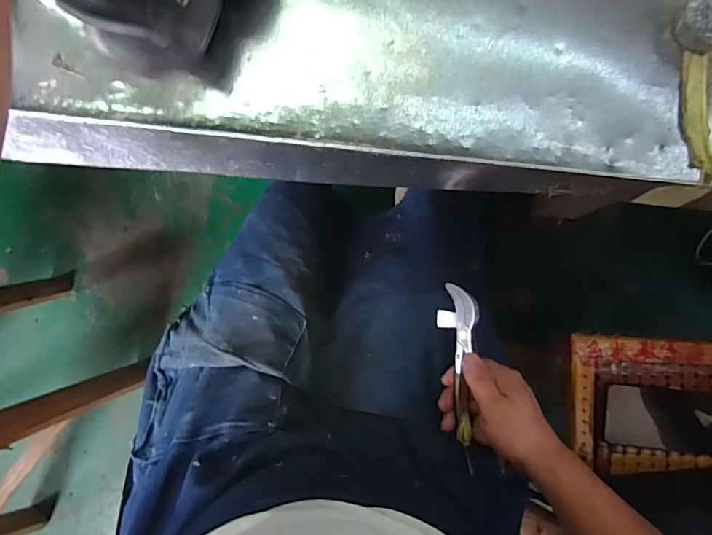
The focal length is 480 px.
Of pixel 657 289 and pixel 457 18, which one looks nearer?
pixel 457 18

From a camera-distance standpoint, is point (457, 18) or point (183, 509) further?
point (183, 509)

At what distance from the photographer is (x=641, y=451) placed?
61.4 cm

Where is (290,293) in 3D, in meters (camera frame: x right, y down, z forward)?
(-0.080, 0.031, 0.584)

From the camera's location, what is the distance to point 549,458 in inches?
17.25

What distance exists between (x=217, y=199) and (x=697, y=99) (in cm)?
92.9

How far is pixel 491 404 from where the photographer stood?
1.504ft

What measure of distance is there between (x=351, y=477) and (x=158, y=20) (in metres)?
0.44

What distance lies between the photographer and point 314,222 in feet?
2.14

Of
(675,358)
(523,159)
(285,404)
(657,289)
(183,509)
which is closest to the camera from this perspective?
(523,159)

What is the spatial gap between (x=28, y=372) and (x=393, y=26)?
108.6 centimetres

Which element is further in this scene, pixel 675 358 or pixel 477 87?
pixel 675 358

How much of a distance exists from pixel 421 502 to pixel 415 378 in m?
0.12

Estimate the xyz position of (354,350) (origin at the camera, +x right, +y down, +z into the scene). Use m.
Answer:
(-0.001, 0.100, 0.584)

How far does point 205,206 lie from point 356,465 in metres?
0.78

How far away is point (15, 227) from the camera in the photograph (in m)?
1.09

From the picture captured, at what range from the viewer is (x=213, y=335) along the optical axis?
0.55 metres

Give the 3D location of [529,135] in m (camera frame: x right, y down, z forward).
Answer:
(0.142, -0.108, 0.394)

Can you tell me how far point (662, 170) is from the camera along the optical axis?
388 millimetres

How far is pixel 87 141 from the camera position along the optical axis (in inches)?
16.23

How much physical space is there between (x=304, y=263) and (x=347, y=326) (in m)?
0.10

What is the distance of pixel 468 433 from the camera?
506mm

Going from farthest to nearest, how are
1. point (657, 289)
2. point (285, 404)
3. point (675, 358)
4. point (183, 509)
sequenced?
1. point (657, 289)
2. point (675, 358)
3. point (285, 404)
4. point (183, 509)
